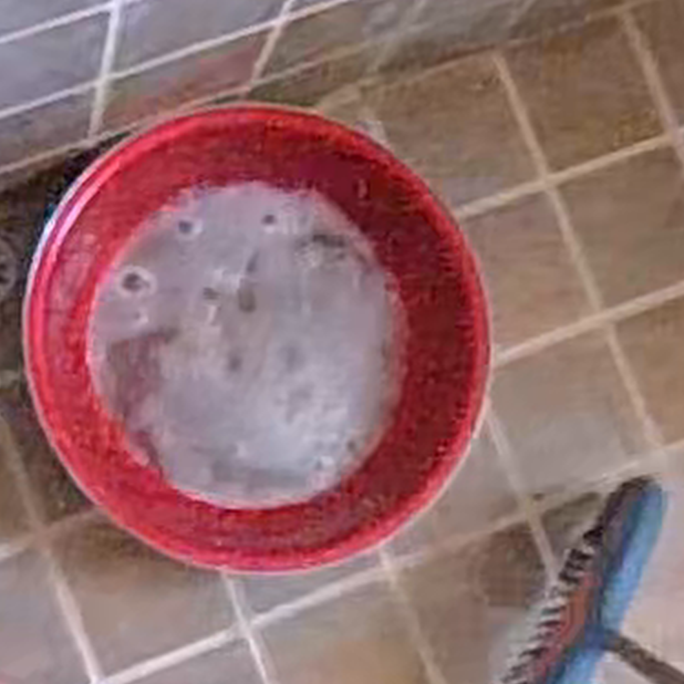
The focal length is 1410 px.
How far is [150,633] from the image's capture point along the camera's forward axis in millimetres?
1214

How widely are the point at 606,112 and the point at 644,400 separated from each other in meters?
0.344

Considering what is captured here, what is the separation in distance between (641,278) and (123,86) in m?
0.543

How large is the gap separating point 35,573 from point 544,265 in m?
0.569

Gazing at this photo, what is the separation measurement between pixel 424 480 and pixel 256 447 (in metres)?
0.150

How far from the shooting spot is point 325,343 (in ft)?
4.156

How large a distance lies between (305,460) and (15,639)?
0.976 feet

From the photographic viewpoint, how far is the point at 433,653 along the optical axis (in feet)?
4.114

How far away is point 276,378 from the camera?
125.6 cm

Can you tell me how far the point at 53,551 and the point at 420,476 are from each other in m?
0.328

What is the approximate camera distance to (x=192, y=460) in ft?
4.006

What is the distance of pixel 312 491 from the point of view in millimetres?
1239

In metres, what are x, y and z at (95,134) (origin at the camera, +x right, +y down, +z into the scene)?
(-0.196, -0.165, 1.113)

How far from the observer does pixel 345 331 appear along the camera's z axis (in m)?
1.268

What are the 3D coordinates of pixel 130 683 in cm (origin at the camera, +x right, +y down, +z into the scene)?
(-18.4, 29.7, 120.2)

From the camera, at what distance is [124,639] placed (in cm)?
121.1

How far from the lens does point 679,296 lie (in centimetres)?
137.4

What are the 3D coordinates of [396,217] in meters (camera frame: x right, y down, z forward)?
(0.046, -0.105, 1.218)
